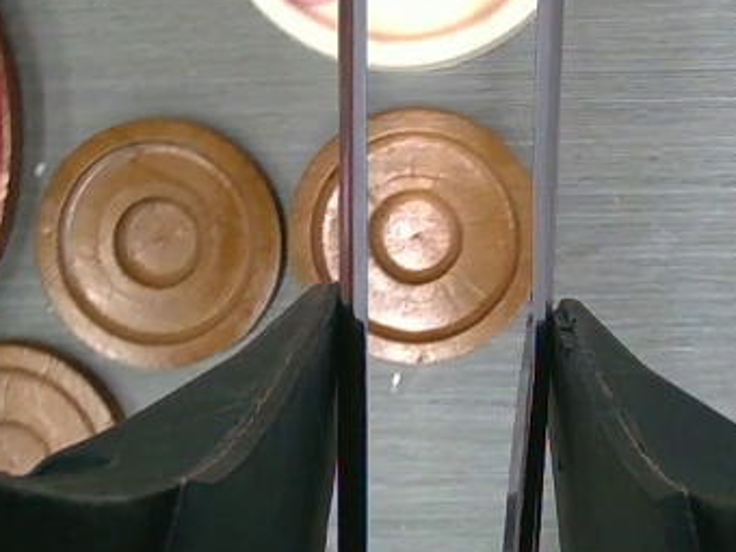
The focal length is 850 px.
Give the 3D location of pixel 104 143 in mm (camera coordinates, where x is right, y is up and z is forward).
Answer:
(-114, 58, 380)

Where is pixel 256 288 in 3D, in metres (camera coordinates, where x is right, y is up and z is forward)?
(-0.047, -0.005, 0.374)

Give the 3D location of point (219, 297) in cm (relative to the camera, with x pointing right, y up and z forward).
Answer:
(-6.3, -0.9, 37.8)

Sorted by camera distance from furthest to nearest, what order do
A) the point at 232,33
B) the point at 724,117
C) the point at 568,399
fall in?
the point at 232,33 > the point at 724,117 > the point at 568,399

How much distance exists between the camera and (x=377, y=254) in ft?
1.209

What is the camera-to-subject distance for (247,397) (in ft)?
0.323

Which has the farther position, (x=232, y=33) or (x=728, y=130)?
(x=232, y=33)

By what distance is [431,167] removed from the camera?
0.360m

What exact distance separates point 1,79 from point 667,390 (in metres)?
0.343

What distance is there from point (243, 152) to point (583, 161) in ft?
0.487

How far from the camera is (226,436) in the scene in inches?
3.44

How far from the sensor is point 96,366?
0.398 metres

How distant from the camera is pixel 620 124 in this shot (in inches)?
14.01

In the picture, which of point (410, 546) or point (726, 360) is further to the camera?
point (410, 546)

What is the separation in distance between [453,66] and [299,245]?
10.3cm

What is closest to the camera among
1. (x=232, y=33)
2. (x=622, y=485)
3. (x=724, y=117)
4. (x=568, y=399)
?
(x=622, y=485)

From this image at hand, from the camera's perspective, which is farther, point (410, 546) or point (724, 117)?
point (410, 546)

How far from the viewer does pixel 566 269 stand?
36.5 centimetres

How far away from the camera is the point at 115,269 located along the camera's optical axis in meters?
0.385

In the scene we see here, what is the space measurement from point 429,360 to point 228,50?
16.3 cm

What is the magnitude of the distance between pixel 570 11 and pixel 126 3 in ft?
0.648

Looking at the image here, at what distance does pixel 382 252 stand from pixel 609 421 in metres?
0.281

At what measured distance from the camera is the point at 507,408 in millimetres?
374
